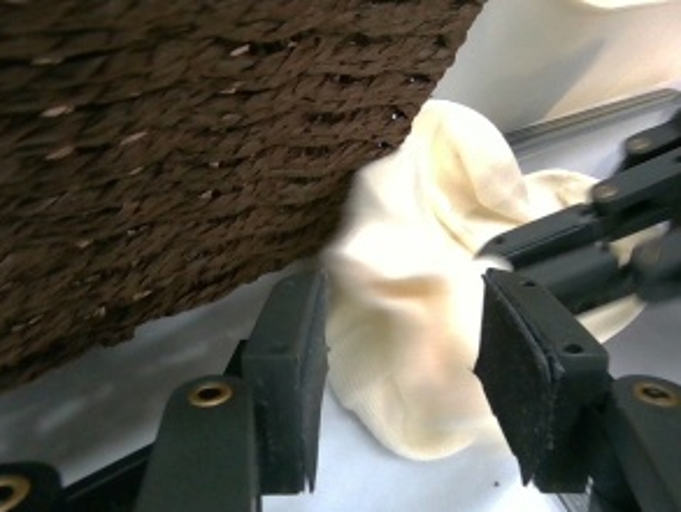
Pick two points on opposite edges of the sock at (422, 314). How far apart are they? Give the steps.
Real size ≈ 11.4 cm
Edge pixels: (377, 439), (492, 126)
Size in pixels = √((492 − 377)² + (439 − 126)²) = 333 px
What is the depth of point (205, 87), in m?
0.080
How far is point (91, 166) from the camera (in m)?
0.080
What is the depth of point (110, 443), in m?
0.127
